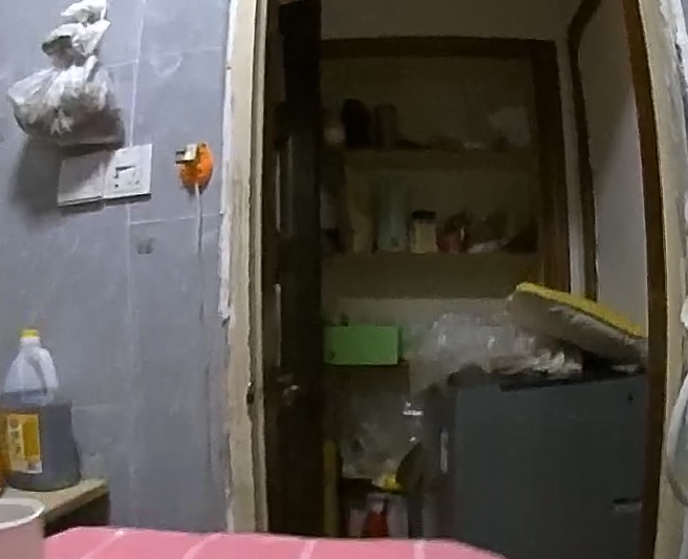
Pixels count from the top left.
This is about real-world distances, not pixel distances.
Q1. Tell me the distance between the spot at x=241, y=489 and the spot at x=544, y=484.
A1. 0.67 meters.

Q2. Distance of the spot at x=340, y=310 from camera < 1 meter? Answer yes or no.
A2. No.

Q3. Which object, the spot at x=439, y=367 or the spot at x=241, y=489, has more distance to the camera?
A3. The spot at x=439, y=367.

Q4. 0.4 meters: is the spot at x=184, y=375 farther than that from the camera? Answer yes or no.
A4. Yes.

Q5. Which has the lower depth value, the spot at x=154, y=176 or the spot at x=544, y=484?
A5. The spot at x=154, y=176.

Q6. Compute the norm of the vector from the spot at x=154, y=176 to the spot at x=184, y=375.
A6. 0.33 meters.

